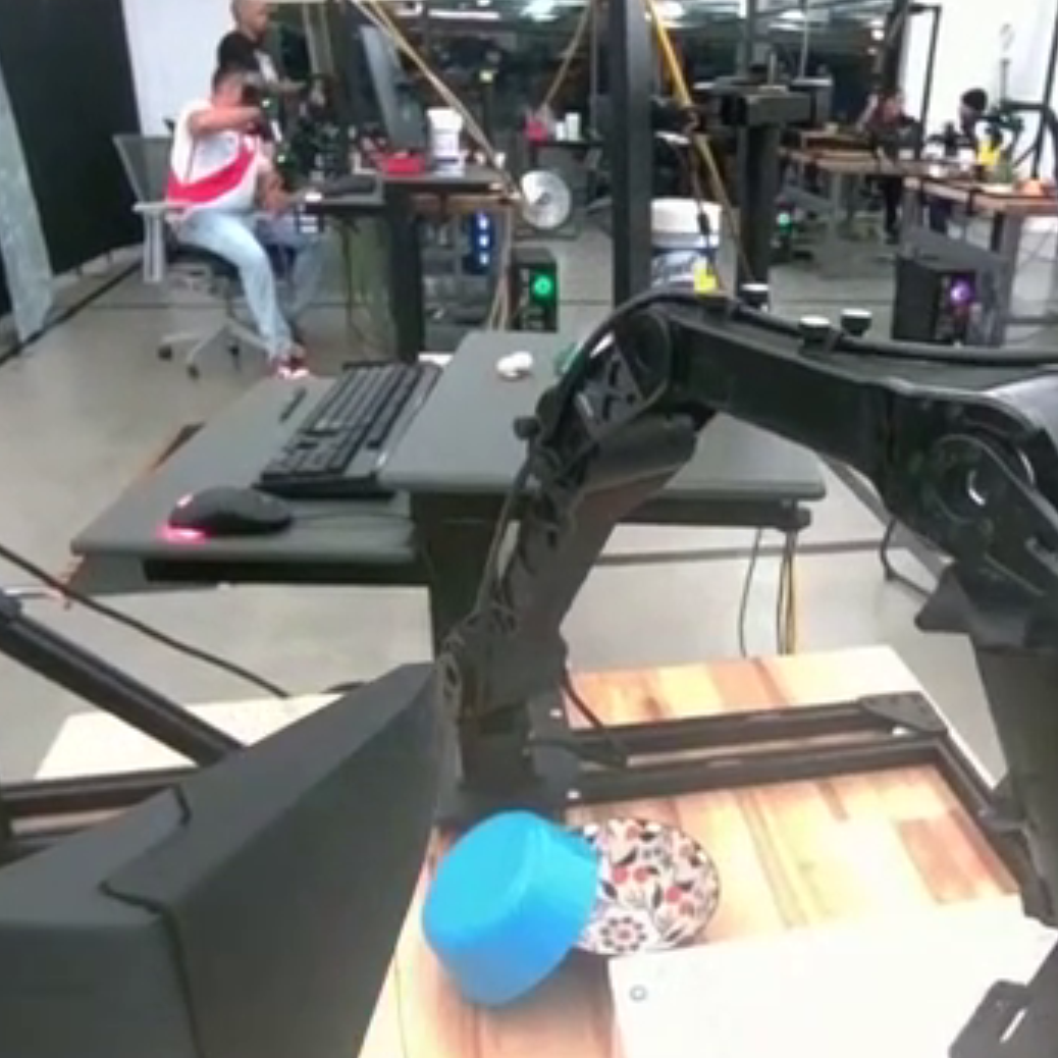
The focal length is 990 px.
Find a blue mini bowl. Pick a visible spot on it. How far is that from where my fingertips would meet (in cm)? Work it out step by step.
Where the fingertips would meet: at (768, 701), depth ≈ 10.9 cm
Blue mini bowl: at (515, 882), depth ≈ 58.5 cm
Ahead = object depth - fingertip depth = 58.5 - 10.9 = 47.6 cm
Right of the fingertips ≈ -10.3 cm
Down from the fingertips ≈ 18.8 cm
Total distance = √(ahead² + right² + down²) = √(47.6² + (-10.3)² + 18.8²) = 52.2 cm
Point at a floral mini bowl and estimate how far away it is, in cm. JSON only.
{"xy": [658, 866], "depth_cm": 67.8}
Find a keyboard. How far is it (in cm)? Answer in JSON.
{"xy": [325, 466], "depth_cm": 114.0}
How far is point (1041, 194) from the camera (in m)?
5.196
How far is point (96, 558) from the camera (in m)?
1.012
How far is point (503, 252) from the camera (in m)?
4.228
